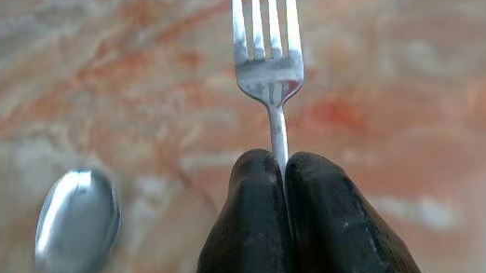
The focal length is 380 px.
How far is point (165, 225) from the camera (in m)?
0.173
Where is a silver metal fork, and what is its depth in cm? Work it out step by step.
Position in the image: (272, 78)
Edges: (235, 72), (303, 64)
Apparent size = √((303 - 235)² + (72 - 64)²) = 68 px
True size ≈ 2.3 cm
Depth = focal length × true size / apparent size = 380 × 2.3 / 68 = 12.9 cm
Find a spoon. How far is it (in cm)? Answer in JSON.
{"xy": [79, 217], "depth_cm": 16.6}
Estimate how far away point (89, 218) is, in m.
0.169
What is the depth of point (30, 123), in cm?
25.8
